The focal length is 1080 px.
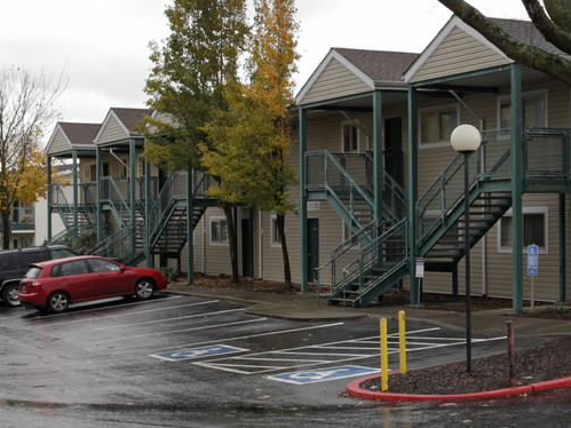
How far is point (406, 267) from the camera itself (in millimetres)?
25580

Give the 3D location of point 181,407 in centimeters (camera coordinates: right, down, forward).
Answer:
(-127, 239, 1358)

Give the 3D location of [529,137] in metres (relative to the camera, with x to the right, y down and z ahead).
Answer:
(5.16, -1.61, 22.59)

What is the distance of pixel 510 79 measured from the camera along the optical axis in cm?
2353

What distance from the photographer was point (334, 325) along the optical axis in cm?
2241

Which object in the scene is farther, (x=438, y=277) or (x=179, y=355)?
(x=438, y=277)

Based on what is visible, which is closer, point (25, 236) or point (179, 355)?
point (179, 355)

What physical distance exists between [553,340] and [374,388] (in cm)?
375

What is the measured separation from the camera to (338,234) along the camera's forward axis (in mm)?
33529

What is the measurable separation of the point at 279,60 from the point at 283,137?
219cm

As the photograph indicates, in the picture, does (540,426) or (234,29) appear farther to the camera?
(234,29)

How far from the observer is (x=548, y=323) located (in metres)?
20.2

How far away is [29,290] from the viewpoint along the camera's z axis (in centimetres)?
2938

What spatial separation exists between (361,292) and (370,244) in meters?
1.64

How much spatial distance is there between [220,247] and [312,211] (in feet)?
23.4

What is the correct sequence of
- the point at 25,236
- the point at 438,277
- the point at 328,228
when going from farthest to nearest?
the point at 25,236 > the point at 328,228 > the point at 438,277

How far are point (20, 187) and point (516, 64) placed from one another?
3365 cm

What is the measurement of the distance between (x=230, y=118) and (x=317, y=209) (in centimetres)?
450

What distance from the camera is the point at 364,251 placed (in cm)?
2596

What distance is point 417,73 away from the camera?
84.3 feet

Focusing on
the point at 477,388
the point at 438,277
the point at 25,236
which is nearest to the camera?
the point at 477,388

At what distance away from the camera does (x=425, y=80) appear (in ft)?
83.4

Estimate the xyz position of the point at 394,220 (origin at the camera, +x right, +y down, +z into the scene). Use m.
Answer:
(2.77, 0.16, 27.36)
